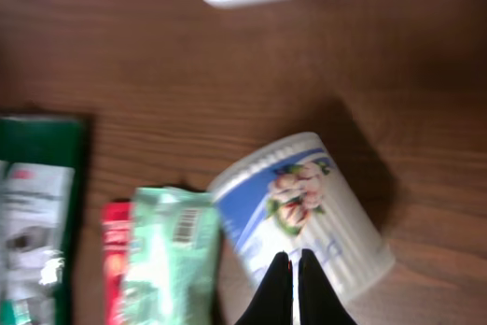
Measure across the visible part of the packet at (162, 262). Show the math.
Actual span ≈ 6.4 cm
Endpoints: (129, 260), (214, 267)
Apparent span = √((214 − 129)² + (267 − 260)²) = 85 px
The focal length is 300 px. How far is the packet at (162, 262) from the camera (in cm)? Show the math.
Distance = focal length × actual span ÷ apparent span = 300 × 6.4 ÷ 85 = 22.6 cm
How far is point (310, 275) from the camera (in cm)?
7.5
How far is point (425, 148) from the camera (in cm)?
19.9
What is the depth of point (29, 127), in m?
0.267
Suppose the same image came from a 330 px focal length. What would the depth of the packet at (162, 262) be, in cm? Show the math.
Distance = focal length × actual span ÷ apparent span = 330 × 6.4 ÷ 85 = 24.8 cm
